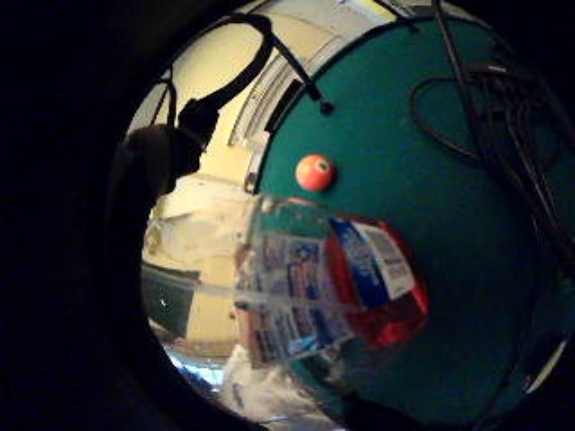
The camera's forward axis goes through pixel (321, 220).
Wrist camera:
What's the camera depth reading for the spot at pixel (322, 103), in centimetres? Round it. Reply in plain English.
26 cm from the camera.
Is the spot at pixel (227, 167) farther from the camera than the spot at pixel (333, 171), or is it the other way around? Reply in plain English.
The spot at pixel (227, 167) sits farther back.
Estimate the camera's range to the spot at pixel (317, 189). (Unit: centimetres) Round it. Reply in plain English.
Roughly 21 cm.
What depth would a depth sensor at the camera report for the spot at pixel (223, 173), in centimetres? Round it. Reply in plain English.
Its depth is about 218 cm.
